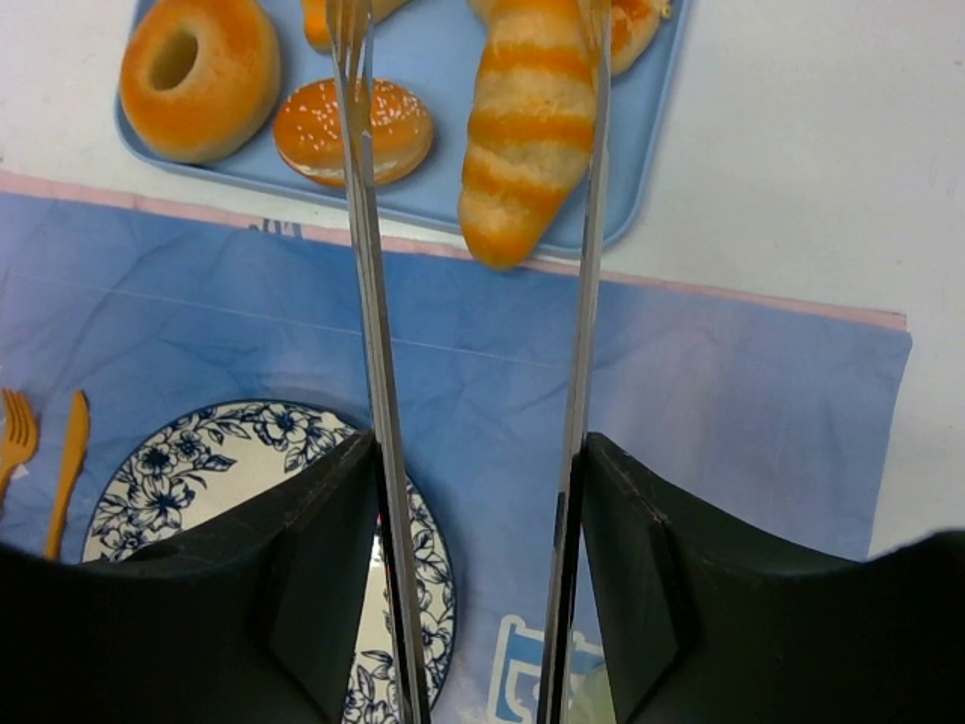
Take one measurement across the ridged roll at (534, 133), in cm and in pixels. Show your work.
Actual size ≈ 5.6 cm
Edge pixels: (470, 124), (591, 141)
Size in pixels = sqrt((591 - 470)^2 + (141 - 124)^2) = 122 px
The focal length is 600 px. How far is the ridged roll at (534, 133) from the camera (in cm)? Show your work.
Distance = focal length * actual size / size in pixels = 600 * 5.6 / 122 = 27.5 cm
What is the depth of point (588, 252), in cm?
31.4
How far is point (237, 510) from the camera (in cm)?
9.4
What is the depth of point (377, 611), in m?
0.323
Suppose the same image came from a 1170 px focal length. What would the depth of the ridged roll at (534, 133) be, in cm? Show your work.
Distance = focal length * actual size / size in pixels = 1170 * 5.6 / 122 = 53.7 cm
